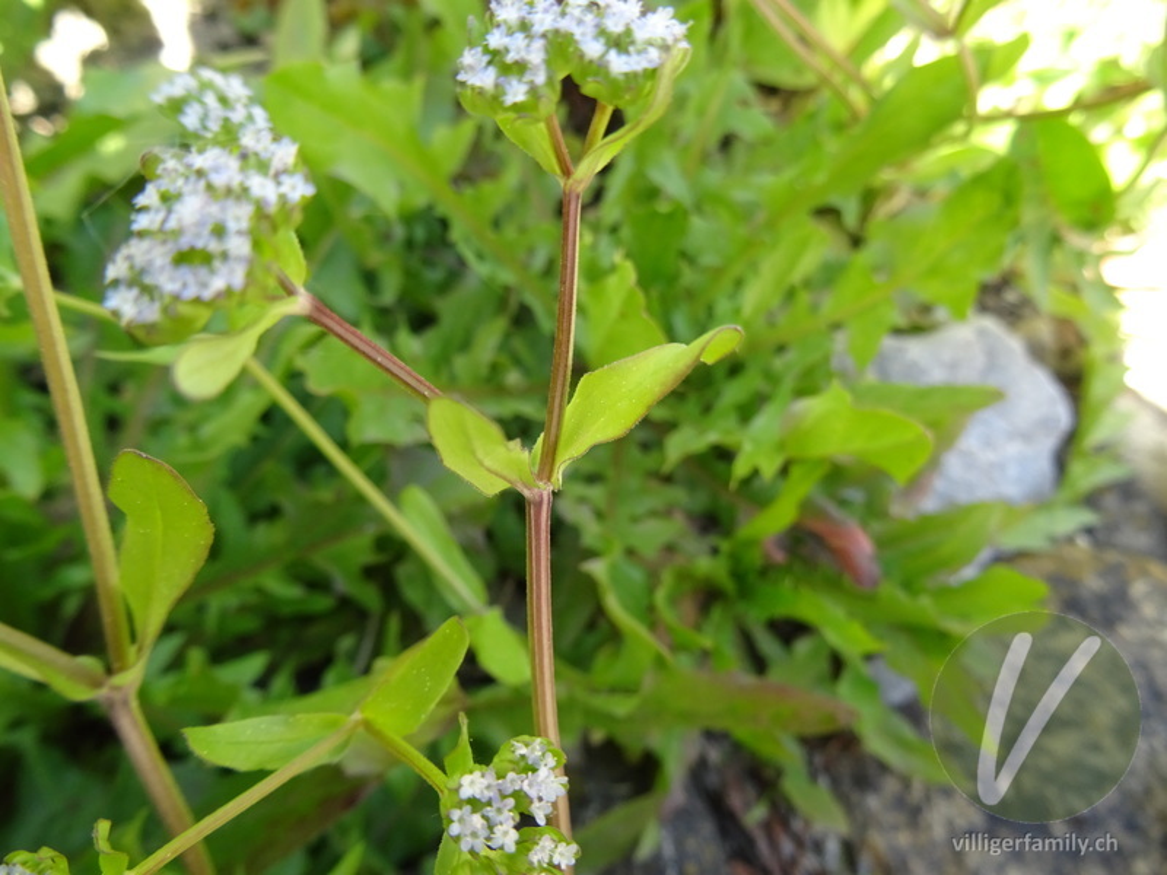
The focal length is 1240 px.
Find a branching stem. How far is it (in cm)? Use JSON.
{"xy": [562, 336], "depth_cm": 8.2}
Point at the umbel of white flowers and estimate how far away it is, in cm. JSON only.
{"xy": [203, 203], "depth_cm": 7.9}
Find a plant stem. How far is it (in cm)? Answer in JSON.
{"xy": [541, 629], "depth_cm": 8.7}
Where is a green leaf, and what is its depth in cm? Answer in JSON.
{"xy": [738, 705], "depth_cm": 13.9}
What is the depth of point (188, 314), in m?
0.078
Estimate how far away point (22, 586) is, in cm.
15.3
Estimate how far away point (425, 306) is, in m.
0.186
